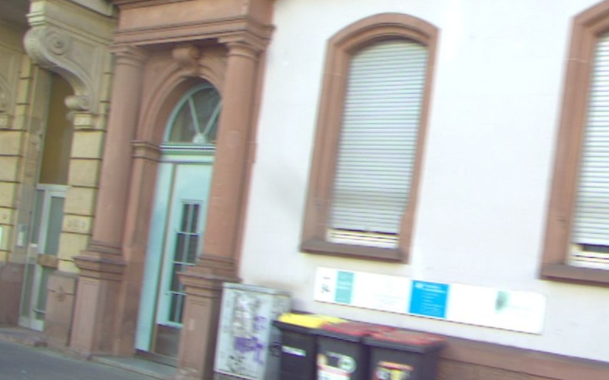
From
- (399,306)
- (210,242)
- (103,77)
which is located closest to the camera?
(399,306)

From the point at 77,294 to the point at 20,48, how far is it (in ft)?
13.3

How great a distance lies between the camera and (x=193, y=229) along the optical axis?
39.6 feet

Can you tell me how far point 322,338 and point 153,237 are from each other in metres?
4.33

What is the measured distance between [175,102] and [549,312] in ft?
20.5

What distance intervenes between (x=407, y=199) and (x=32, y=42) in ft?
18.8

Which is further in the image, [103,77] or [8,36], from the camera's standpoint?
[8,36]

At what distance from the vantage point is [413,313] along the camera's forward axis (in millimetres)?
7574

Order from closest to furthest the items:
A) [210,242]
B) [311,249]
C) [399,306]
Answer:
[399,306], [311,249], [210,242]

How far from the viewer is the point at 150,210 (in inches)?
434

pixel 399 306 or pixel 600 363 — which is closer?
pixel 600 363

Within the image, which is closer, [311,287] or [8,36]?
[311,287]

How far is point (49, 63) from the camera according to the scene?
36.9ft

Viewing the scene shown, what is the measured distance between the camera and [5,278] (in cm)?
1264

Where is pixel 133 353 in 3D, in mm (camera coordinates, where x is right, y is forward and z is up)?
(-2243, 10813, -2136)

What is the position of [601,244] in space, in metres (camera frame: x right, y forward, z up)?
(2.65, 6.54, -0.43)

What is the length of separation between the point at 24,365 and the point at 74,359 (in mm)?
875

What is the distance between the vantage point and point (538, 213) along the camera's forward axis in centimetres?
681

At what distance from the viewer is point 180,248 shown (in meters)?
11.9

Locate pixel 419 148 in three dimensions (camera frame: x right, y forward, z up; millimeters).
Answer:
(1173, 7855, 413)

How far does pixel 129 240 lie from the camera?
10.9 meters

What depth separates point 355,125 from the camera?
346 inches

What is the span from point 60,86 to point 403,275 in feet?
24.2
